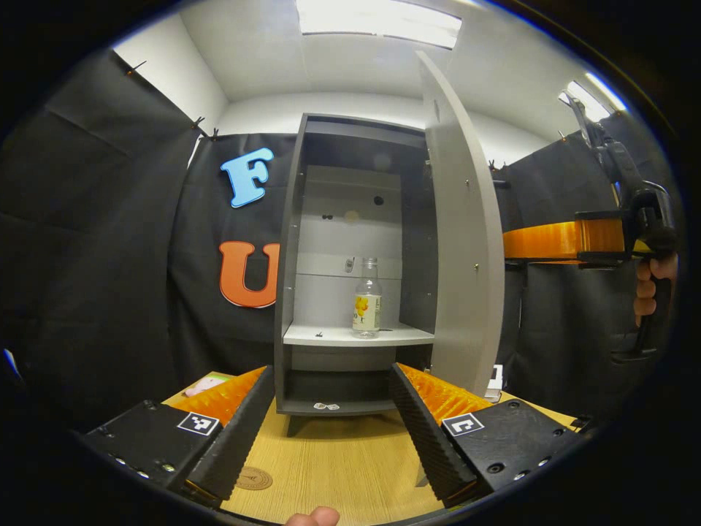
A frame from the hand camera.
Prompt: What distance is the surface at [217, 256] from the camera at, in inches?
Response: 34.1 in, roughly.

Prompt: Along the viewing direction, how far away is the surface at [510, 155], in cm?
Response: 125.8 cm from the camera.

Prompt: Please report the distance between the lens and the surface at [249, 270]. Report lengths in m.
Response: Around 0.873 m.

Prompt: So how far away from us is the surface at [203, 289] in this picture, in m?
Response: Looks like 0.827 m.

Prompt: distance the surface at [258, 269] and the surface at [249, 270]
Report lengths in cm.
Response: Estimated: 3.8 cm.

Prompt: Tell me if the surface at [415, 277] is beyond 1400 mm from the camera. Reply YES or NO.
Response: NO

